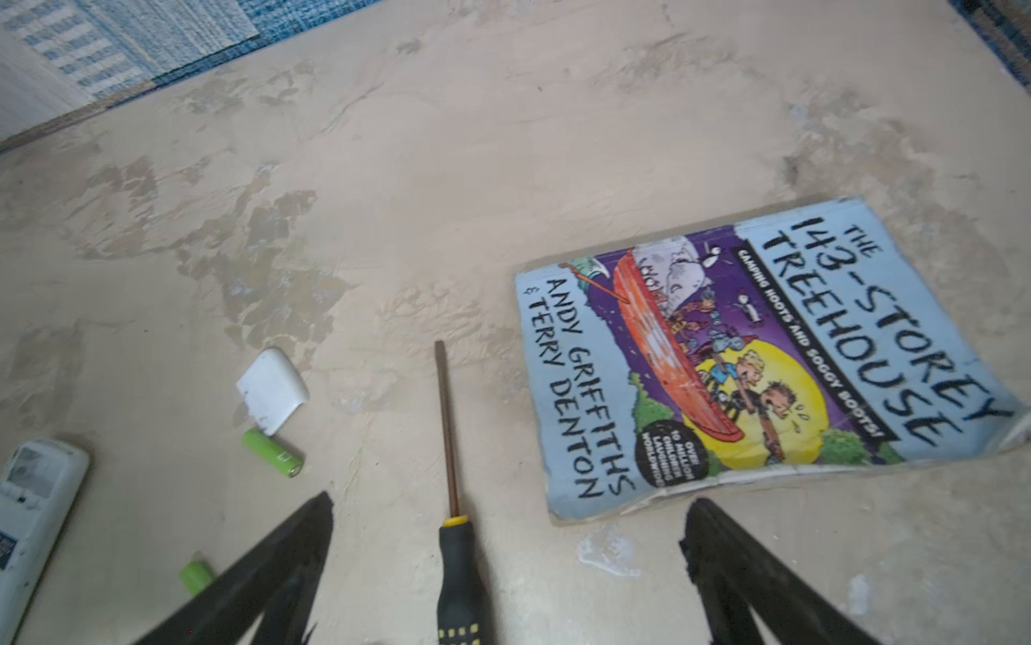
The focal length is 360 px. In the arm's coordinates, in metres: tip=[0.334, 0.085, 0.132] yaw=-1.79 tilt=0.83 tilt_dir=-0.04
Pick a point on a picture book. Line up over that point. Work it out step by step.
Picture book: pixel (753, 358)
Going straight down, the gripper lands at: (539, 496)
Gap right in the image ≈ 0.107 m
Gap up in the image ≈ 0.059 m
Image right, in the arm's axes = (cos(yaw), sin(yaw)) = (cos(-1.79), sin(-1.79)) = (-0.217, -0.976)
Image up, in the arm's axes = (-sin(yaw), cos(yaw)) = (0.976, -0.217)
Move = gap right · image right + gap up · image up = 0.107 · (-0.217, -0.976) + 0.059 · (0.976, -0.217) = (0.034, -0.117) m
Goal = tip + move = (0.334, 0.085) + (0.034, -0.117) = (0.368, -0.032) m
Length of the move = √(0.034² + (-0.117)²) = 0.122 m
Lined up to begin with (within 0.02 m)? 0.122 ≥ 0.02, so no
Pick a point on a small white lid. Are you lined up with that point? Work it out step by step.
Small white lid: pixel (273, 391)
Going straight down, the gripper lands at: (539, 496)
Gap right in the image ≈ -0.181 m
Gap up in the image ≈ 0.056 m
Image right, in the arm's axes = (cos(yaw), sin(yaw)) = (cos(-1.79), sin(-1.79)) = (-0.217, -0.976)
Image up, in the arm's axes = (-sin(yaw), cos(yaw)) = (0.976, -0.217)
Move = gap right · image right + gap up · image up = -0.181 · (-0.217, -0.976) + 0.056 · (0.976, -0.217) = (0.094, 0.165) m
Goal = tip + move = (0.334, 0.085) + (0.094, 0.165) = (0.428, 0.250) m
Length of the move = √(0.094² + 0.165²) = 0.190 m
Lined up (within 0.02 m)? 0.190 ≥ 0.02, so no
